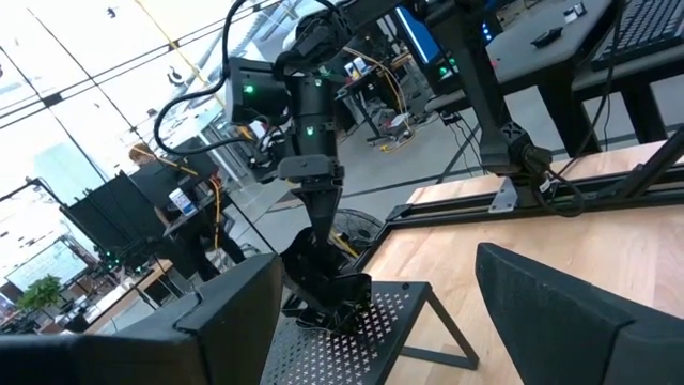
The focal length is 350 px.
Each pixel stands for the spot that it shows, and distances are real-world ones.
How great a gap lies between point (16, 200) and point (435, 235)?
11.881 feet

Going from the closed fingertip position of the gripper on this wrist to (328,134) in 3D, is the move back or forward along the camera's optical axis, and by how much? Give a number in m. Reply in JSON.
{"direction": "forward", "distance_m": 0.299}

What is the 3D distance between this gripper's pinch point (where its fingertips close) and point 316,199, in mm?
273

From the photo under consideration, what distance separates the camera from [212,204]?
289.5 centimetres

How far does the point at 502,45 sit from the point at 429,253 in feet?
2.891

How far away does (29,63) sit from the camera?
3147 millimetres

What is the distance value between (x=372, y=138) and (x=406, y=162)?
158.7 centimetres

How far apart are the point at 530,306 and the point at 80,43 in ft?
15.000

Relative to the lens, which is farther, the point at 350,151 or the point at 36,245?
the point at 350,151

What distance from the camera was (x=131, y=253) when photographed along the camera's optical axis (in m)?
2.789

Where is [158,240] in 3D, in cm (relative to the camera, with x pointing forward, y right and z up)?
(285.9, -154.8, -36.6)

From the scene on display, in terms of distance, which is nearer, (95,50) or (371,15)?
(371,15)

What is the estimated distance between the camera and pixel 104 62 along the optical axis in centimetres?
354.9

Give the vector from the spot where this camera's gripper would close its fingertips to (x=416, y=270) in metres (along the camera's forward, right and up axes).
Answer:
(0.612, 0.139, -0.135)

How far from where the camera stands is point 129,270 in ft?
9.128

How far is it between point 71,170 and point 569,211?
3940 millimetres

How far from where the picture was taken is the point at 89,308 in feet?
8.267

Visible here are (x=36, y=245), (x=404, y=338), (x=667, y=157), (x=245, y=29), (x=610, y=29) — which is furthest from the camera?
(x=245, y=29)

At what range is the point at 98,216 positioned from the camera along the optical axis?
2.787 meters

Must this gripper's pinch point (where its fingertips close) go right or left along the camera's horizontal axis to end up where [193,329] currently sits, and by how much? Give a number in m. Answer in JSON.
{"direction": "left", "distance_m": 0.036}

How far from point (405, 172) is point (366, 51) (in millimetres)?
1941

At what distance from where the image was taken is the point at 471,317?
0.540 metres

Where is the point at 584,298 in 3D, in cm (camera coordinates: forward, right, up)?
(6.7, 4.7, -2.0)

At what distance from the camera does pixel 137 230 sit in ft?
9.453

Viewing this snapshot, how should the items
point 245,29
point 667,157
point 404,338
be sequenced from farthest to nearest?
point 245,29, point 667,157, point 404,338

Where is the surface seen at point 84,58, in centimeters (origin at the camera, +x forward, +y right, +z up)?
(344.1, -261.6, 138.6)

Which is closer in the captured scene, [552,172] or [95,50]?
[552,172]
